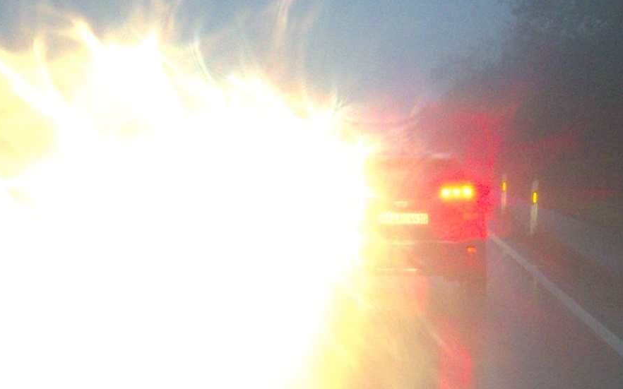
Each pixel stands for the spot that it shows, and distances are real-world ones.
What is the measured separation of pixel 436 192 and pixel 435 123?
0.68 meters

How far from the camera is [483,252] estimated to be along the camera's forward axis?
23906 mm

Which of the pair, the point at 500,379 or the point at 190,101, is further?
the point at 190,101

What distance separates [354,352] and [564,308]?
2.11 metres

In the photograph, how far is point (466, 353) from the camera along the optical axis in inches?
940

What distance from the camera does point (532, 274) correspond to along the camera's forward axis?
23901 millimetres

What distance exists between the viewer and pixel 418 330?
2415 cm

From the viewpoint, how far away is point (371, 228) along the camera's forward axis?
2398cm

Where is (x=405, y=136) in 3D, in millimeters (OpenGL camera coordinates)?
(921, 568, -23857)

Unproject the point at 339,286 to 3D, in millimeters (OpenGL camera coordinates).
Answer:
(276, -910, -23975)

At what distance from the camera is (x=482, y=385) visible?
945 inches

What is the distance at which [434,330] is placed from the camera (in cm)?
2412

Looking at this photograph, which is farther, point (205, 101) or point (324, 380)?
point (205, 101)

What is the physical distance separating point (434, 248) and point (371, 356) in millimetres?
1231

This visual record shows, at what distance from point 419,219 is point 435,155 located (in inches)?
25.8

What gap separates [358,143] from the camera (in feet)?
78.9

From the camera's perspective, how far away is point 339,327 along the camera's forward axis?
2385cm

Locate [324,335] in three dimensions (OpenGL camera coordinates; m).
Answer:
(0.13, -1.38, -23.86)

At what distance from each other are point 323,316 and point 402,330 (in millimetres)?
812

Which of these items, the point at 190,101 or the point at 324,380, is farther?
the point at 190,101

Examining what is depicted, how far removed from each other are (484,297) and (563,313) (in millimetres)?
805
